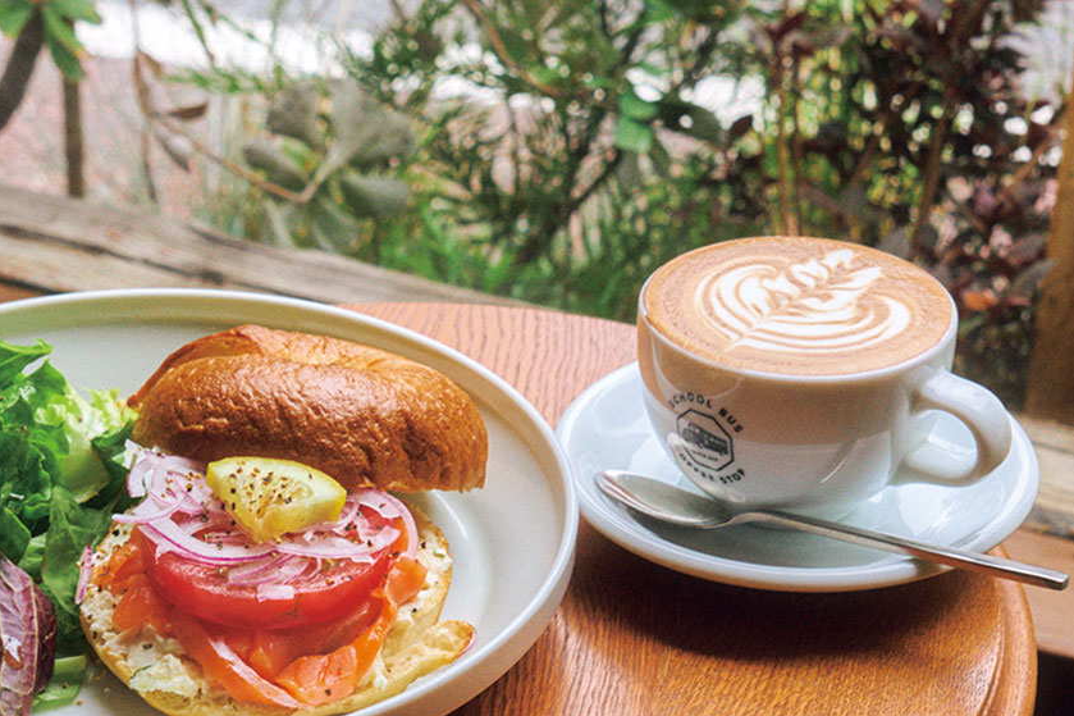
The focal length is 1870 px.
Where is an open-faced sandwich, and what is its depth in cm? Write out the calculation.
Position in the image: (283, 529)
Edge pixels: (169, 714), (391, 354)
Apparent size = √((391 - 169)² + (714 - 354)²) = 423 px
Physical size ≈ 12.7 cm
Distance = focal length × physical size / apparent size = 1870 × 12.7 / 423 = 56.1 cm
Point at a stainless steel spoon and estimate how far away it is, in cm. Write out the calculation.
Position in the image: (717, 516)
Edge pixels: (598, 484), (1063, 582)
Apparent size = √((1063 - 598)² + (582 - 484)²) = 475 px
Physical size ≈ 15.2 cm
Distance = focal length × physical size / apparent size = 1870 × 15.2 / 475 = 59.8 cm
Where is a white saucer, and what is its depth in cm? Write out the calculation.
Position in the image: (777, 548)
Edge pixels: (575, 479), (1013, 530)
Apparent size = √((1013 - 575)² + (530 - 479)²) = 441 px
Physical size ≈ 13.9 cm
Distance = focal length × physical size / apparent size = 1870 × 13.9 / 441 = 58.9 cm
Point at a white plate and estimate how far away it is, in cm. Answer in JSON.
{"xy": [106, 714], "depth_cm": 54.1}
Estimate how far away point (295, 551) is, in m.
0.553
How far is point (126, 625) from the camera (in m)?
0.555
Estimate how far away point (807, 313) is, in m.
0.589
